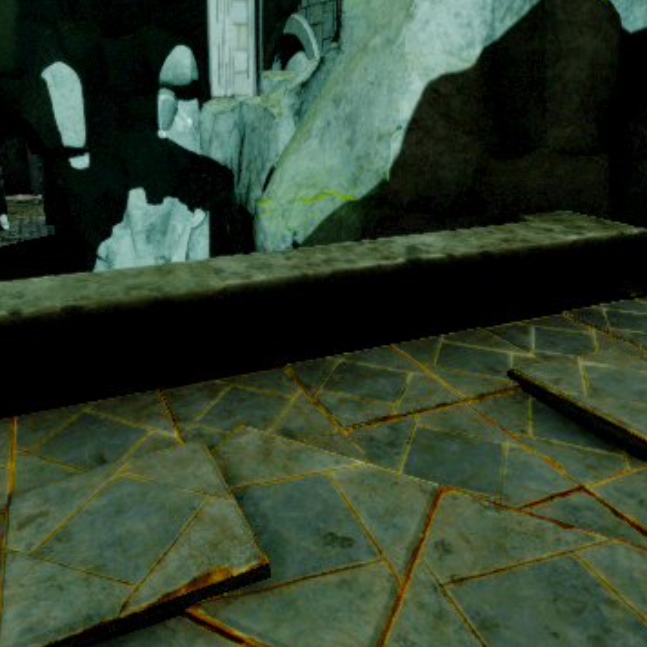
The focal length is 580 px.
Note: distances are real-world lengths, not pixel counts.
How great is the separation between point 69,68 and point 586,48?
19522mm

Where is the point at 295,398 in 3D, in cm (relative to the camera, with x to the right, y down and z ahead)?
(-21, 48, 403)

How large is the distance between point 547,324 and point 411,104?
253 cm

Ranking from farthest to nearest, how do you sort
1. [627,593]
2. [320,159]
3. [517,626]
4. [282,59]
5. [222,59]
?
[282,59] > [222,59] > [320,159] > [627,593] > [517,626]

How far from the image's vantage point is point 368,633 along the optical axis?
237 cm

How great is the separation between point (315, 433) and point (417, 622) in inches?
54.2

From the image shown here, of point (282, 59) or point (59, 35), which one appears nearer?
point (282, 59)

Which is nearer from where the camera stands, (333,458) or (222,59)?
(333,458)

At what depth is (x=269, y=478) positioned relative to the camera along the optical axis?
10.3 ft

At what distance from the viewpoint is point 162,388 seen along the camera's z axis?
411 cm

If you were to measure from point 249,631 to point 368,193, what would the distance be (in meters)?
4.64

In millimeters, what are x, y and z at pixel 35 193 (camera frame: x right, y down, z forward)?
(-17353, -7875, 32857)

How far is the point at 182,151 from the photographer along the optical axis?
21871mm

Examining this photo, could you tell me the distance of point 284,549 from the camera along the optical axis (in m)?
2.72

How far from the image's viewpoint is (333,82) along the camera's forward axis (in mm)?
6903

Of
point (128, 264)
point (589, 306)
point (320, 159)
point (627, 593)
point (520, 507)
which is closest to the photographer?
point (627, 593)

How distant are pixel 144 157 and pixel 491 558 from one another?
69.5 ft

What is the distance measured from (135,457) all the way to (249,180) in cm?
682

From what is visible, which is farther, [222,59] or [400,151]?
[222,59]

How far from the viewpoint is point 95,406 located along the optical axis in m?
3.81

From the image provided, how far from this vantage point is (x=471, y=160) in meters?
6.21

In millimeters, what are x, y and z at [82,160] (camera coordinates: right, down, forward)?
(-9428, -6394, 21350)

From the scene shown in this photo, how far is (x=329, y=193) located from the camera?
6.73 metres
